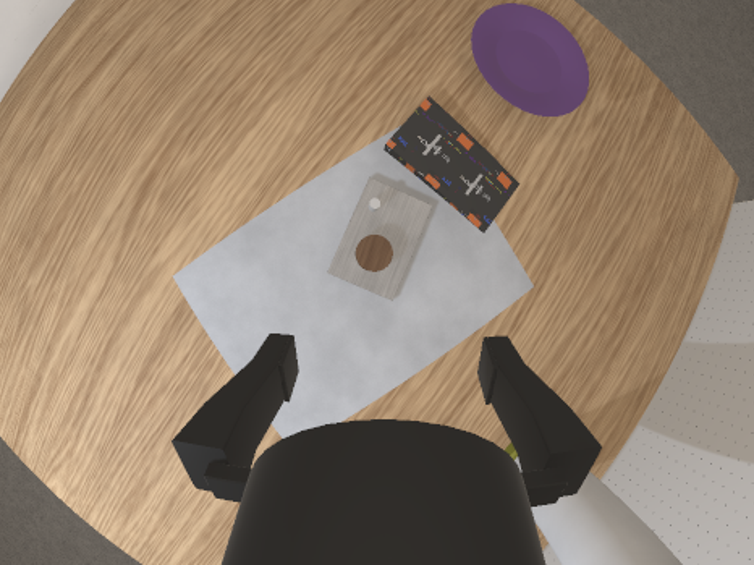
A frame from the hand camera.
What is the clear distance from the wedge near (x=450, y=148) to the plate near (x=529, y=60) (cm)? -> 6.2
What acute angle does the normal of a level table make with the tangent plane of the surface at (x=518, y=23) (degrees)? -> 69
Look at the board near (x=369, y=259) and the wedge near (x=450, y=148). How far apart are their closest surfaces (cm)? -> 1.6
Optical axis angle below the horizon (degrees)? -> 84
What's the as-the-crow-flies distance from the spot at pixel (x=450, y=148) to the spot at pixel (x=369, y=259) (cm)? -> 14.7
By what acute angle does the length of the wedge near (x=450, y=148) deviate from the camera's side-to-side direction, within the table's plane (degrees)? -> 39
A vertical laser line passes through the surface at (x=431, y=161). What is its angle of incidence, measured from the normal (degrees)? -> 8
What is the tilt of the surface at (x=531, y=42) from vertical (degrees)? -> 89
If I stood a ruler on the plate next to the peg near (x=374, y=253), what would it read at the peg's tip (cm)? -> 1.7
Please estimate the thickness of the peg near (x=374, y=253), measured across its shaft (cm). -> 3.6
